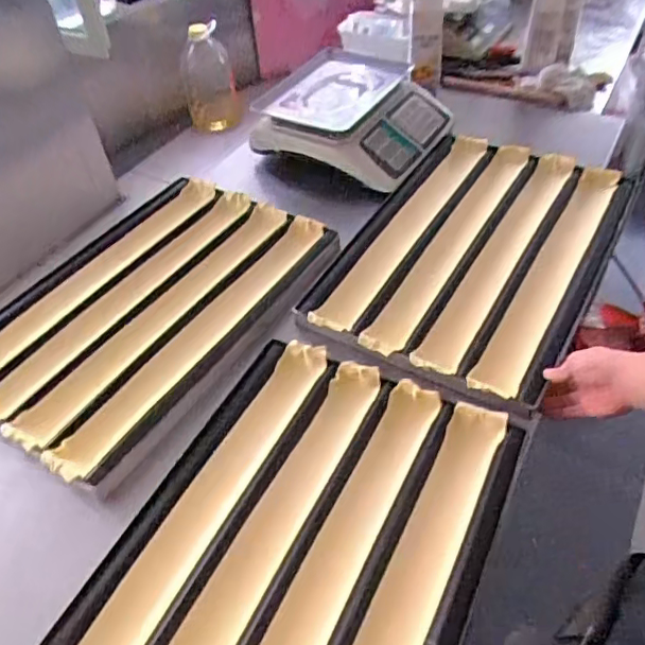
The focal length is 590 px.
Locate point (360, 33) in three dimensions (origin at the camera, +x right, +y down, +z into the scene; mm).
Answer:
(99, -757, 1554)

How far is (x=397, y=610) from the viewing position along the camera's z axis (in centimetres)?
71.8

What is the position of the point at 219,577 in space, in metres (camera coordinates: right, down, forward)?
(-0.141, 0.348, 0.809)

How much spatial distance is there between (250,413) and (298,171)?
61.5cm

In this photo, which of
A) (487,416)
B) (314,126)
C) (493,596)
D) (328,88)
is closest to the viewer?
(493,596)

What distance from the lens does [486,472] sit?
0.78 m

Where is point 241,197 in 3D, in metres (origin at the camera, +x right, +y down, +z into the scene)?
(-0.166, -0.254, 1.210)

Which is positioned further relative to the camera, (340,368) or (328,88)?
(328,88)

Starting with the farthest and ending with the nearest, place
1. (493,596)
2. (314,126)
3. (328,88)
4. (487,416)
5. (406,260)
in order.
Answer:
(328,88)
(314,126)
(406,260)
(487,416)
(493,596)

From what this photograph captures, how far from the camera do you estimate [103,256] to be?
48.83 inches

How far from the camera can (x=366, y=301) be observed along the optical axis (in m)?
1.03

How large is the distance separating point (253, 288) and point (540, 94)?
0.95m

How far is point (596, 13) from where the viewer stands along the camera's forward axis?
171.7cm

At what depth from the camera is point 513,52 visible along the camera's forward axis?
5.782 feet

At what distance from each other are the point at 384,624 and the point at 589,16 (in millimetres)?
1704

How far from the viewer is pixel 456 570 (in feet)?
2.39

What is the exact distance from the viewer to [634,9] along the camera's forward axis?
6.216 ft

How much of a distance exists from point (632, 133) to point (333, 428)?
2229 mm

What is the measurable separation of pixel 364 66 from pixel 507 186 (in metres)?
0.52

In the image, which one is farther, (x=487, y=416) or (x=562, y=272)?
(x=562, y=272)

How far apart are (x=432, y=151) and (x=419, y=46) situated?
0.39 m

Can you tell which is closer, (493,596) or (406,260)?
(493,596)

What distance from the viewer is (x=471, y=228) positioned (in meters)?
1.16
